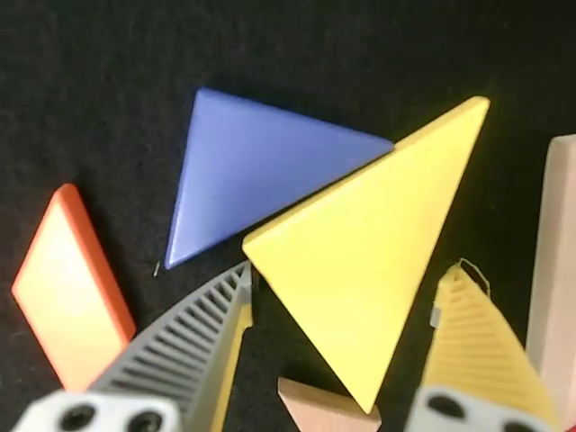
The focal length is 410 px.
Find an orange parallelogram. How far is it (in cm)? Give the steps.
Pixel: (63, 288)
Opposite edges: (21, 309), (112, 271)
Span in pixels = √((112 − 21)² + (309 − 271)²) = 99 px
Physical span ≈ 2.8 cm
Depth = focal length × physical span / span in pixels = 410 × 2.8 / 99 = 11.6 cm
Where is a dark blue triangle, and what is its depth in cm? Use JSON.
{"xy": [244, 166], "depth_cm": 10.2}
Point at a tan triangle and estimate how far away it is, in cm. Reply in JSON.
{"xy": [324, 417], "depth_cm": 13.0}
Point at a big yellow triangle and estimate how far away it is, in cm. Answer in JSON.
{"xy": [387, 226], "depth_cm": 11.0}
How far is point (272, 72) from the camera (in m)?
0.10
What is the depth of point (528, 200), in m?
0.11
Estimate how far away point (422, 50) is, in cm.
10.2
